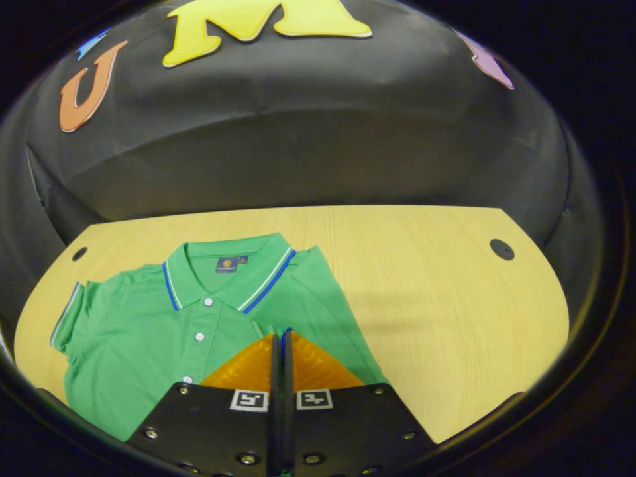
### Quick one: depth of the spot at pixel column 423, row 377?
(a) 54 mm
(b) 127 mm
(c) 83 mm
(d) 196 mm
(b) 127 mm

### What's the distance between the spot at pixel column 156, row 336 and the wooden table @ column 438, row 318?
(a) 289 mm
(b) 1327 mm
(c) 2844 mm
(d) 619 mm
(a) 289 mm

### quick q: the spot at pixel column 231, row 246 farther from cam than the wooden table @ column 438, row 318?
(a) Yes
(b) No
(a) Yes

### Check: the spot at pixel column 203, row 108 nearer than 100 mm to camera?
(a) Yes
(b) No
(b) No

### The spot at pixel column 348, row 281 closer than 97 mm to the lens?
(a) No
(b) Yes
(a) No

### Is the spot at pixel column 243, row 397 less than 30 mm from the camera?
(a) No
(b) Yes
(a) No

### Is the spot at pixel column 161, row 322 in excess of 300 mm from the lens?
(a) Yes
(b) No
(b) No

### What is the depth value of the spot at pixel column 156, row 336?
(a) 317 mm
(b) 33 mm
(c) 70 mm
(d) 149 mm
(d) 149 mm

